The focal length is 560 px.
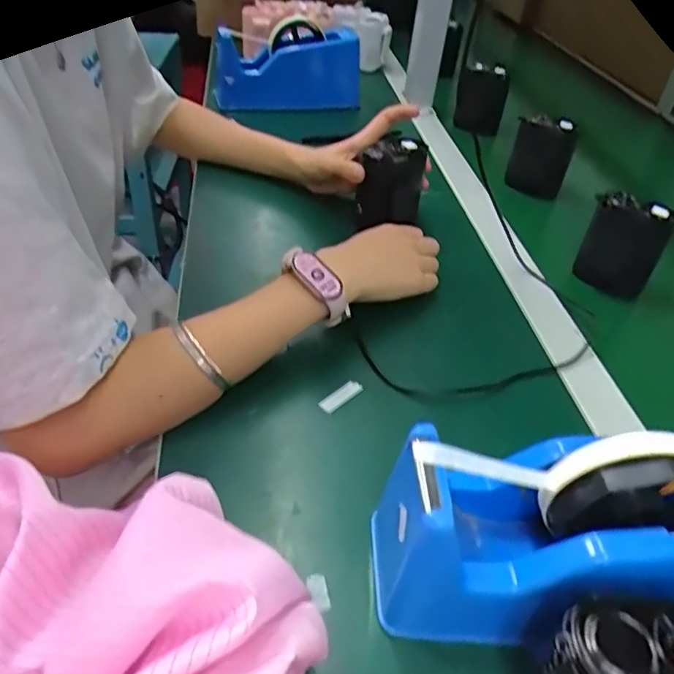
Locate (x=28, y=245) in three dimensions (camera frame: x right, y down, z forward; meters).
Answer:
(-0.157, -0.047, 0.287)

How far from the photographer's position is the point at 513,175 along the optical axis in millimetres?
706

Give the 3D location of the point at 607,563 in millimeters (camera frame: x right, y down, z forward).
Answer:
(120, 100, 249)

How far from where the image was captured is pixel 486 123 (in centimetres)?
86.1

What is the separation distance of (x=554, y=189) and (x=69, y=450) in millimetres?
608

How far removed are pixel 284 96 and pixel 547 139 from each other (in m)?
0.479

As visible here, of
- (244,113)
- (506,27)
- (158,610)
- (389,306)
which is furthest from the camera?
(506,27)

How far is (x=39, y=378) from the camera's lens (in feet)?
0.977

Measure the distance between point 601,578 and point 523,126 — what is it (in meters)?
0.571

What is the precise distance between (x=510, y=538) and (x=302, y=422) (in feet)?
0.495

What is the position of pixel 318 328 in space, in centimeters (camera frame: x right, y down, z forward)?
(-1.4, -0.6, 42.5)

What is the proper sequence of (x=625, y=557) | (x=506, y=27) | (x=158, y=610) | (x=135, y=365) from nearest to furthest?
(x=158, y=610) < (x=625, y=557) < (x=135, y=365) < (x=506, y=27)

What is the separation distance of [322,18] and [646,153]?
2.047 ft

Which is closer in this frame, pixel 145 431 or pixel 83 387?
pixel 83 387

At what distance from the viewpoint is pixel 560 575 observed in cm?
25.3

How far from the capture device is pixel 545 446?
296 mm

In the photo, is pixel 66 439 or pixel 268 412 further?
pixel 268 412

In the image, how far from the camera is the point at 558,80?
1439mm

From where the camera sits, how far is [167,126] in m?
0.697

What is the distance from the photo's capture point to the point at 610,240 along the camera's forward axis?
20.59 inches

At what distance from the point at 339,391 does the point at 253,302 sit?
0.293ft

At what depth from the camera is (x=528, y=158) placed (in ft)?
2.265

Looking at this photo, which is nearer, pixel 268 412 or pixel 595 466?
pixel 595 466
